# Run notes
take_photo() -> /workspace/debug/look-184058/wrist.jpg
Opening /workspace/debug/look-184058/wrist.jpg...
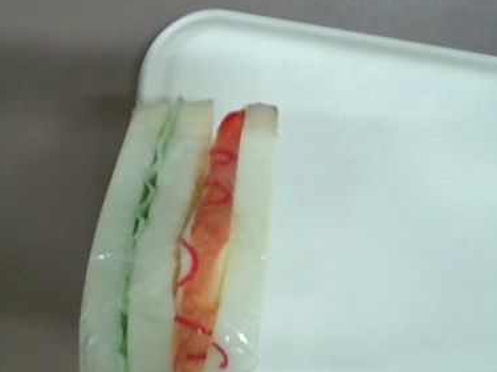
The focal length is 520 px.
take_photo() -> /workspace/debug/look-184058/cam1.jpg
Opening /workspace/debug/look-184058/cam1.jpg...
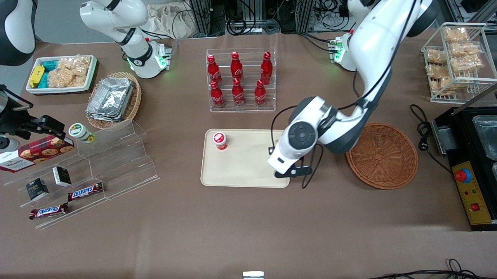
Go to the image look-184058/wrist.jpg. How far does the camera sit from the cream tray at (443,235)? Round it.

I'd estimate 28 cm.

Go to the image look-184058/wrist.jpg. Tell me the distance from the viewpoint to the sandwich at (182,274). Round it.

Depth: 13 cm.

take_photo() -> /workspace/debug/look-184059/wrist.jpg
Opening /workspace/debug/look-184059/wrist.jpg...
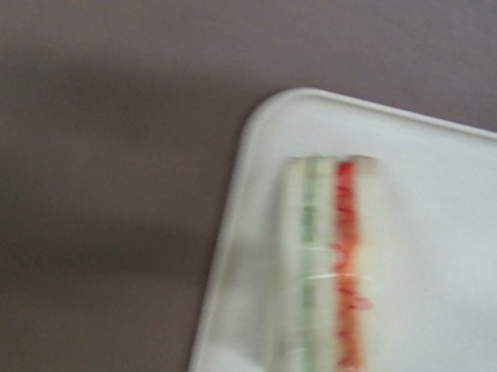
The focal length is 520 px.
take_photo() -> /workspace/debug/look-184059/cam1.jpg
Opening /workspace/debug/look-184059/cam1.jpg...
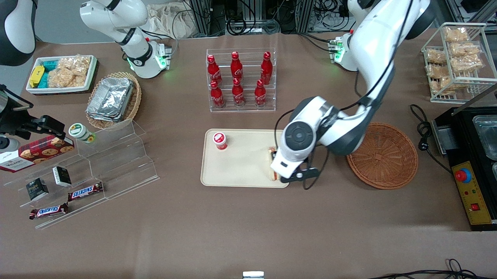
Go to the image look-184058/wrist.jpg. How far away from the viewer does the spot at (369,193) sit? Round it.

27 cm.

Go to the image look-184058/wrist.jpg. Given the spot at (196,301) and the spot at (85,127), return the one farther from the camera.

The spot at (85,127) sits farther back.

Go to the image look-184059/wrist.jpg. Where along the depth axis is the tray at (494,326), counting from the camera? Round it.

The camera is 32 cm from the tray at (494,326).

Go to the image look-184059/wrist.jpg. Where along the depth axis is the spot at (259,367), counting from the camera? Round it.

It's roughly 33 cm from the lens.

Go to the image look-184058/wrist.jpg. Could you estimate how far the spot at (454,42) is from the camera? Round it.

I'd estimate 25 cm.

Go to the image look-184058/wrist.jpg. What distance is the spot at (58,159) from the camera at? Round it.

About 26 cm.

